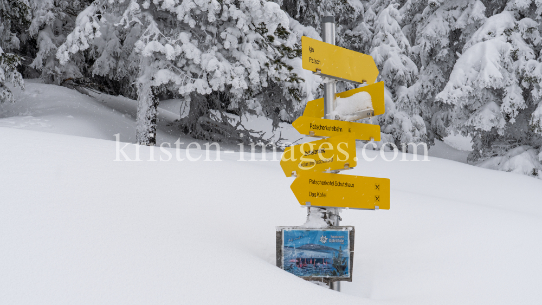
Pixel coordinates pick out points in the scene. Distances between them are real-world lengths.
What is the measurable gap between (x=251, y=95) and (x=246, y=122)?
781cm

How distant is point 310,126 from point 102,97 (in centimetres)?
1218

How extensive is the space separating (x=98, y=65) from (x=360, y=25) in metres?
9.87

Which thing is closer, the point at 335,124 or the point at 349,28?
the point at 335,124

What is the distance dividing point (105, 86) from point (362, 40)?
9.62m

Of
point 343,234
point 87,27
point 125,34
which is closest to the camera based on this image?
point 343,234

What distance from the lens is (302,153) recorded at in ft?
12.2

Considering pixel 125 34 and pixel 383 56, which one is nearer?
pixel 125 34

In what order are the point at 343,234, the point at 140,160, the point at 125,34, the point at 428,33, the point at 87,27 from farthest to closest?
the point at 428,33, the point at 125,34, the point at 87,27, the point at 140,160, the point at 343,234

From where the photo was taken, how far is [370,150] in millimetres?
11000

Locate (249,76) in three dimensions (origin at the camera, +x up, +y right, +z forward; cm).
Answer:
(166, -48, 895)

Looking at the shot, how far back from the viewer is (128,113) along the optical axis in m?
12.8

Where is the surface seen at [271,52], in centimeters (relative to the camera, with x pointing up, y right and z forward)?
(231, 1, 948)

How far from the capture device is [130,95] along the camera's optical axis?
1636cm

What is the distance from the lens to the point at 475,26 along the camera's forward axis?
45.0 feet

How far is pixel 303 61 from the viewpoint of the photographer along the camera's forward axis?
3439 mm

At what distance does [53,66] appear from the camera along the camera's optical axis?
43.8 ft

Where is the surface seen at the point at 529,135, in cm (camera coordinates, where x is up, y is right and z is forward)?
(50, 742, 1172)

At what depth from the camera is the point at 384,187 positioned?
3711 millimetres

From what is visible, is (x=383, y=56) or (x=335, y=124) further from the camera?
(x=383, y=56)

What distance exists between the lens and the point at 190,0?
322 inches

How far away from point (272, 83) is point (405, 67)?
7.32 metres

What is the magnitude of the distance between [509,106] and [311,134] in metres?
9.47
